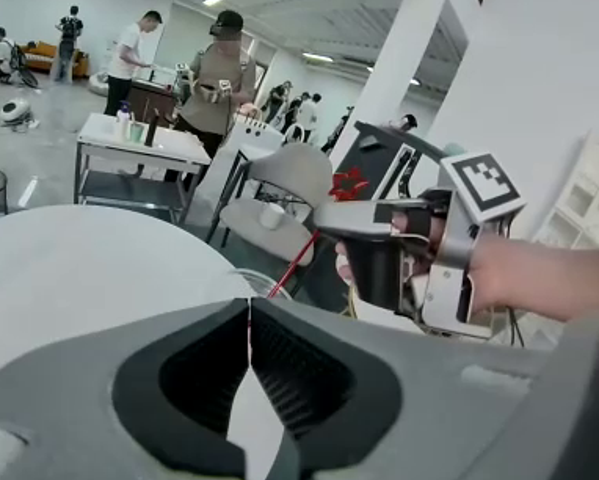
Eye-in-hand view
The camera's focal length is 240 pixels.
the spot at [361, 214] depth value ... 0.21m
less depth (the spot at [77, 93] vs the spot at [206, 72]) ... the spot at [206, 72]
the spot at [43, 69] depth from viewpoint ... 2.11m
